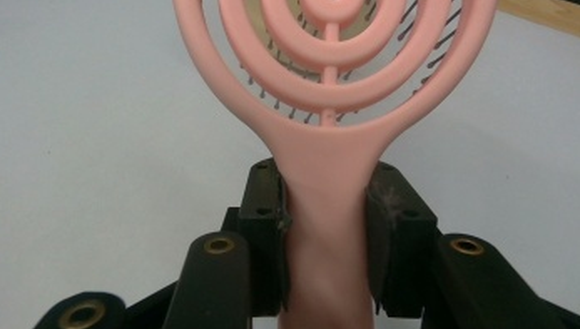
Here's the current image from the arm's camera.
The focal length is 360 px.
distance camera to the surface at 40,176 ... 22.6 cm
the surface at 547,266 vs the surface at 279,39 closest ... the surface at 279,39
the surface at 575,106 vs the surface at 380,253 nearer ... the surface at 380,253
